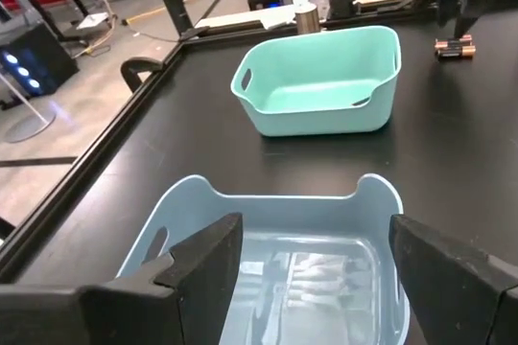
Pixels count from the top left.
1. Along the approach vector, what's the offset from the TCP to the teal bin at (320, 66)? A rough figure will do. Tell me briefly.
Roughly 434 millimeters.
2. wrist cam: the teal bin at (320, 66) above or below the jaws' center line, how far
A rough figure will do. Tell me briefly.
You need 50 millimeters up.
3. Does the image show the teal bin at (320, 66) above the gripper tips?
Yes.
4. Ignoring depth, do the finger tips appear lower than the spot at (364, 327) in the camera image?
No.
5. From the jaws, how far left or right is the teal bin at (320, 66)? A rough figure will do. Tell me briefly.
Estimate: 40 millimeters to the right.
